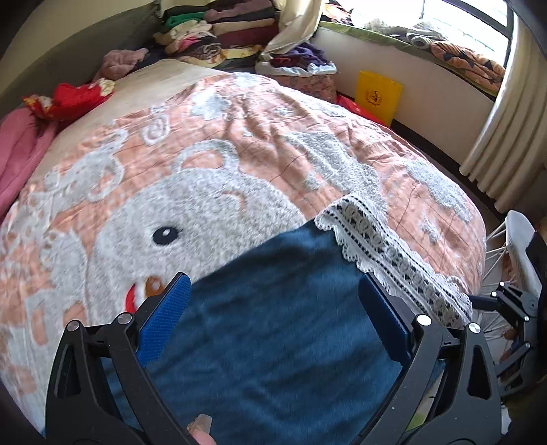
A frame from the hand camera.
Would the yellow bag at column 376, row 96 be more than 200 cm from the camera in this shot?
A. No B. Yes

A

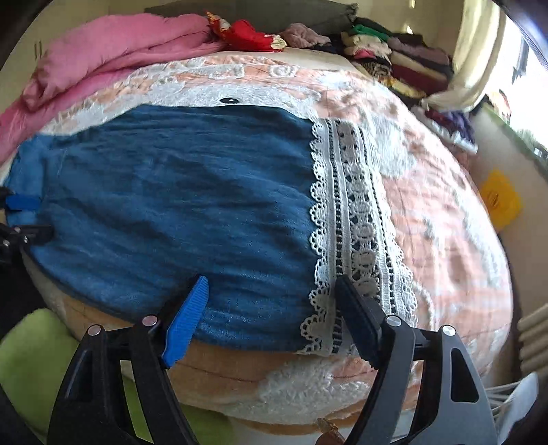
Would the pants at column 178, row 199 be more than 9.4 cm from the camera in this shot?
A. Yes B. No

A

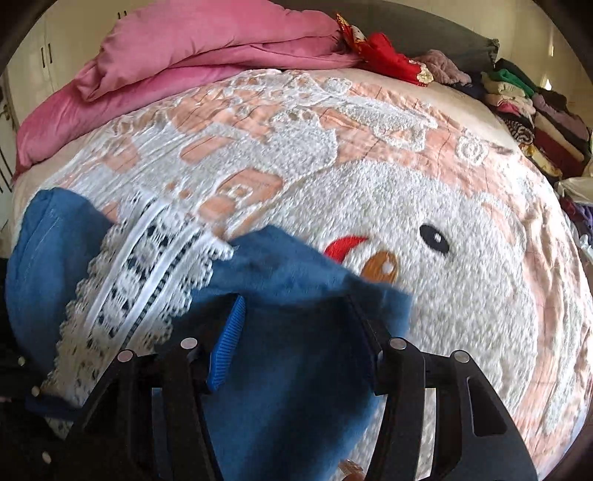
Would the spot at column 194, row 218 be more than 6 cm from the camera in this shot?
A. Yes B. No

A

